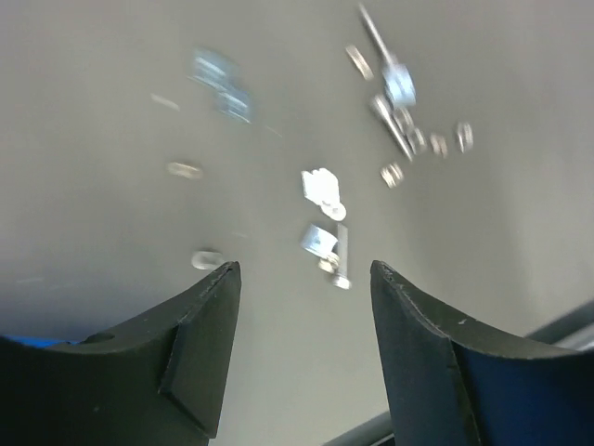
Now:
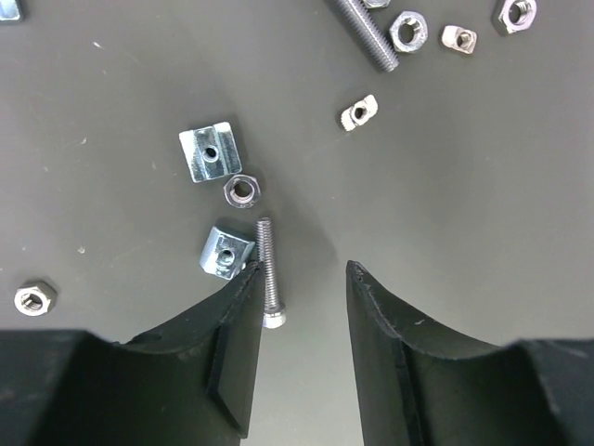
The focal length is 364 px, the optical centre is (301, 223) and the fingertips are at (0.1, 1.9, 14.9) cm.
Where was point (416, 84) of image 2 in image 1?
[420, 168]
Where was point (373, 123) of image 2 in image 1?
[401, 185]
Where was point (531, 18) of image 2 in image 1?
[471, 138]
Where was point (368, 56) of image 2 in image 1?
[398, 148]
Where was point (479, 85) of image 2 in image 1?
[449, 171]
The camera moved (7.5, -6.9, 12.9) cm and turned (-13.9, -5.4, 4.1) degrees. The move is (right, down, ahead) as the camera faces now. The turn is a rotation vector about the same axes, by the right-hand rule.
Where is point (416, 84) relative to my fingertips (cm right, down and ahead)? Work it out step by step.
Same point in image 1: (420, 168)
Lens distortion: small
Without the rotation = (420, 168) rotated by (13.9, 5.4, -4.1) degrees = (462, 57)
Disparity in x = 462 - 416 = 46 px
Pixels from centre = 462 - 301 = 161 px
Depth = (focal length * move right - pixels from centre * move ahead) / disparity = (364 * 7.5 - 161 * 12.9) / 46 = (2730 - 2076.9) / 46 = 653.1 / 46 = 14.2 cm
Right of the camera = (x - centre x) * depth / focal length = (416 - 301) * 14.2 / 364 = 4.5 cm
Down from the camera = (y - centre y) * depth / focal length = (84 - 223) * 14.2 / 364 = -5.4 cm
From the fingertips = (right, down, depth) - fingertips = (4.5, -5.4, 14.2) - (0.1, 1.9, 14.9) = (4.4, -7.3, -0.7) cm
Would the fingertips close on that exact spot? no
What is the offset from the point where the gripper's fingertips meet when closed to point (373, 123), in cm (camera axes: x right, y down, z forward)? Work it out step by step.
Same point in image 1: (401, 185)
Lens distortion: small
Without the rotation = (401, 185) rotated by (13.9, 5.4, -4.1) degrees = (440, 79)
Disparity in x = 440 - 373 = 67 px
Pixels from centre = 440 - 301 = 139 px
Depth = (focal length * move right - pixels from centre * move ahead) / disparity = (364 * 7.5 - 139 * 12.9) / 67 = (2730 - 1793.1) / 67 = 936.9 / 67 = 14.0 cm
Right of the camera = (x - centre x) * depth / focal length = (373 - 301) * 14.0 / 364 = 2.8 cm
Down from the camera = (y - centre y) * depth / focal length = (123 - 223) * 14.0 / 364 = -3.8 cm
From the fingertips = (right, down, depth) - fingertips = (2.8, -3.8, 14.0) - (0.1, 1.9, 14.9) = (2.7, -5.7, -0.9) cm
Would the fingertips close on that exact spot? no
